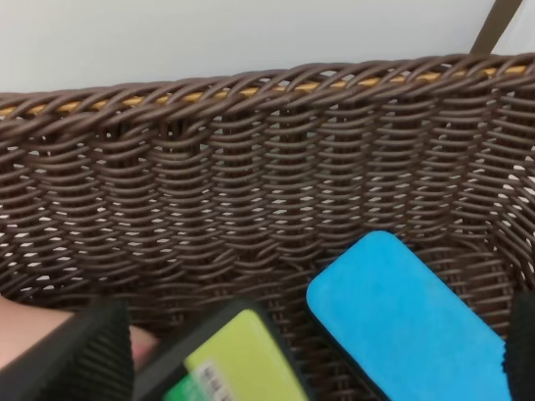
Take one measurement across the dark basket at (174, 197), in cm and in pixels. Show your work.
True span ≈ 12.7 cm
Edges: (289, 70), (309, 376)
Span in the image = √((309 - 289)² + (376 - 70)²) = 307 px
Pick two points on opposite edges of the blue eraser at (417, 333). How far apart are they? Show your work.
True span ≈ 5.0 cm
Edges: (370, 381), (456, 295)
Span in the image = √((456 - 370)² + (381 - 295)²) = 122 px
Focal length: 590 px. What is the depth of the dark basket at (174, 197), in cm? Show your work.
Depth = focal length · true span / span in the image = 590 · 12.7 / 307 = 24.4 cm
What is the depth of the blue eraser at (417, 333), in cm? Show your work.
Depth = focal length · true span / span in the image = 590 · 5.0 / 122 = 24.2 cm
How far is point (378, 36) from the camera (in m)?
0.261
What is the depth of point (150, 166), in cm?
22.9
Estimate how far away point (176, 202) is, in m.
0.245
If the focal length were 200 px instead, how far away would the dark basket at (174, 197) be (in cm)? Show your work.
Depth = focal length · true span / span in the image = 200 · 12.7 / 307 = 8.3 cm
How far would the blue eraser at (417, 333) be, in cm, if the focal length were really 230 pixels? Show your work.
Depth = focal length · true span / span in the image = 230 · 5.0 / 122 = 9.4 cm
